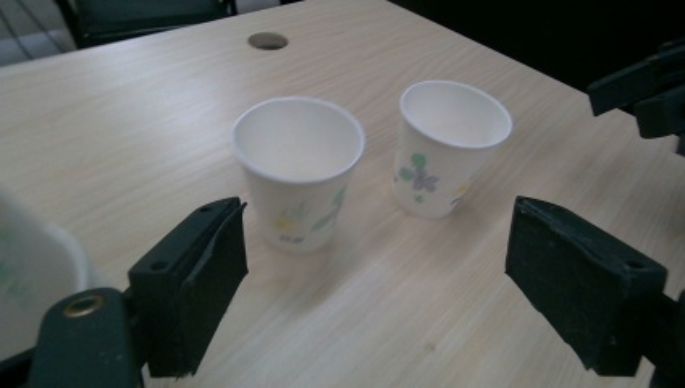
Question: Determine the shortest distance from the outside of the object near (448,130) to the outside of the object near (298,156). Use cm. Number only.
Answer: 2.9

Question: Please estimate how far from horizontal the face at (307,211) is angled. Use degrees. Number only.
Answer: 83

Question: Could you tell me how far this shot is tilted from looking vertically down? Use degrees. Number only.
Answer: 42

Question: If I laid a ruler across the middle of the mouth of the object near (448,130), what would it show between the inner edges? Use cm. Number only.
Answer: 6.2

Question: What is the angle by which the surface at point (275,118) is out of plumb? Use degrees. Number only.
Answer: 16

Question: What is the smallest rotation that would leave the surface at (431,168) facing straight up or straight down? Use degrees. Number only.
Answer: 84

